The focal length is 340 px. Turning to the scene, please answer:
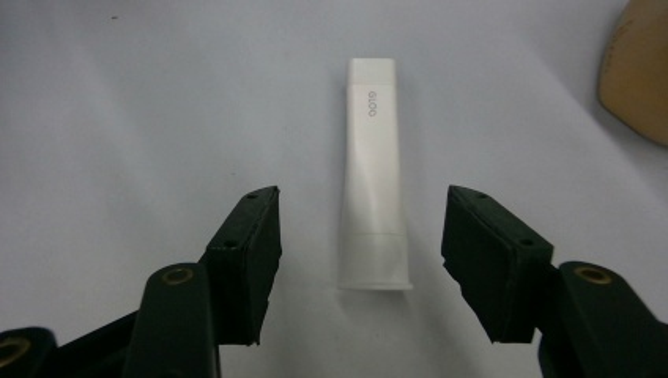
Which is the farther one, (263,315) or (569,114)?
(569,114)

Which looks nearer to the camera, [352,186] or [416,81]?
[352,186]

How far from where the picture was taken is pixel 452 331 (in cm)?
13.0

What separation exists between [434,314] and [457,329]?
0.41 inches

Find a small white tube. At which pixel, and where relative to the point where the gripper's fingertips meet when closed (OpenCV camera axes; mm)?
(374, 175), offset (6, -11, 10)

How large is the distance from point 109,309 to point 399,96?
147mm

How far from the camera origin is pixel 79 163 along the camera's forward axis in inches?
5.71

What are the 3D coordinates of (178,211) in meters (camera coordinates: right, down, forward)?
(-0.064, 0.010, 0.140)

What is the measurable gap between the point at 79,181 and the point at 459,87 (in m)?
0.169

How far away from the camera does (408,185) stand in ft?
0.469

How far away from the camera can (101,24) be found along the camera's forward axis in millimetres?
161

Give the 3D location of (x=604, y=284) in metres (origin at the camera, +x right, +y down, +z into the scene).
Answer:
(0.051, 0.018, 0.064)

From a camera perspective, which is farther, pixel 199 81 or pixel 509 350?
pixel 199 81

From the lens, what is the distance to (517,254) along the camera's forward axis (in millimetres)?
68

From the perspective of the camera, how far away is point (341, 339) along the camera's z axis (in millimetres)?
129

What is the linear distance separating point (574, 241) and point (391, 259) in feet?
0.269

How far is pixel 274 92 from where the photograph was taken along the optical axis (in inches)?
6.01

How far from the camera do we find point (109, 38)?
159 mm
